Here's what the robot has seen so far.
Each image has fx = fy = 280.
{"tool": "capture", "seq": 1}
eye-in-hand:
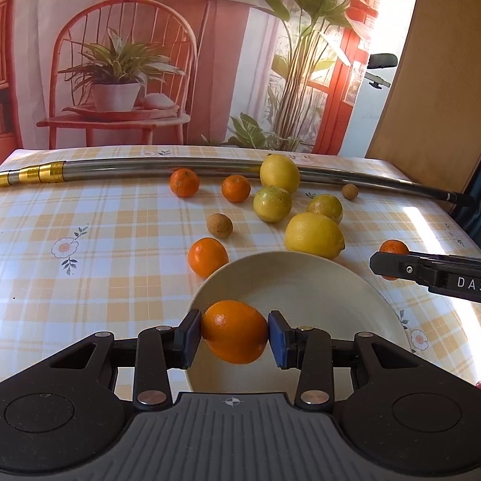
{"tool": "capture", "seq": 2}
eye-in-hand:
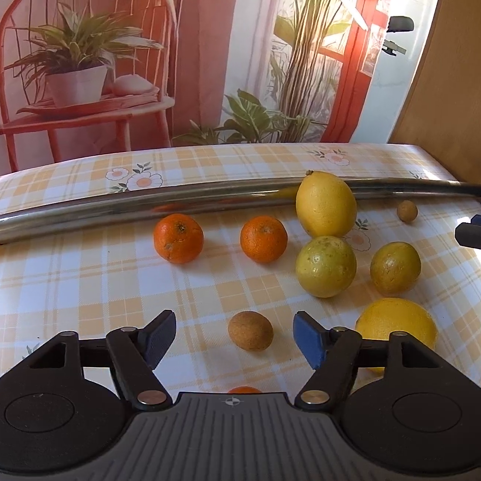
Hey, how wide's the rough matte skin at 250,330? roughly 2.9 centimetres
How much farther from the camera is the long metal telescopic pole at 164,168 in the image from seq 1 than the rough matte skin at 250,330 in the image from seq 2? 20.1 centimetres
